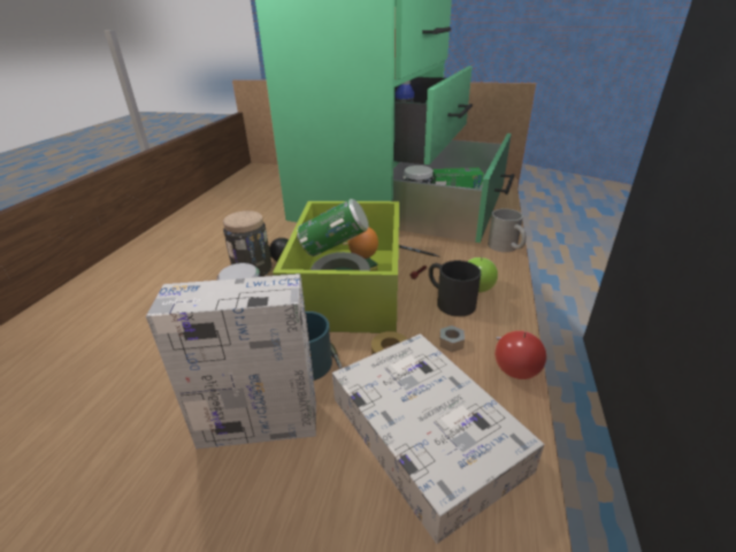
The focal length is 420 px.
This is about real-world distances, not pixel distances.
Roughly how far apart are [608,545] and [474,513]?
83.0cm

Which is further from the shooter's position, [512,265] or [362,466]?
[512,265]

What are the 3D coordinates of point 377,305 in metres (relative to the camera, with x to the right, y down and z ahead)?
(0.016, 0.048, 0.699)

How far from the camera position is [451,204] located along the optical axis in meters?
0.95

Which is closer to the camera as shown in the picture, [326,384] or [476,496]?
[476,496]

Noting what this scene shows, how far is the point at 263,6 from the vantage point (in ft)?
2.85

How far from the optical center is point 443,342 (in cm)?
68.7

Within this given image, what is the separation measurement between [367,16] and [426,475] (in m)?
0.79

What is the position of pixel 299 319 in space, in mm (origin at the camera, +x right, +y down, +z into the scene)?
(-73, 46, 452)

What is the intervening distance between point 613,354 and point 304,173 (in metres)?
1.09

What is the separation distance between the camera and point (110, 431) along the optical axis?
1.868 feet

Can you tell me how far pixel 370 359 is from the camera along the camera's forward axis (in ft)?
1.96

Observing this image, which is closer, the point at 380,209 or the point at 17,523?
the point at 17,523

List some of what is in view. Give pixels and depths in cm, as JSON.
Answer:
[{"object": "mug", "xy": [454, 291], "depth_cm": 73.8}, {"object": "box", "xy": [237, 358], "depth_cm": 47.1}, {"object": "can", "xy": [332, 228], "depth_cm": 76.4}]

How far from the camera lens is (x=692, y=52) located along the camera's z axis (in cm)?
103.0

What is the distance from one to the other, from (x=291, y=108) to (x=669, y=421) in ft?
3.62

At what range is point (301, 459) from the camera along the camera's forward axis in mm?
528

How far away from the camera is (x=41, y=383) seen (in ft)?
2.12
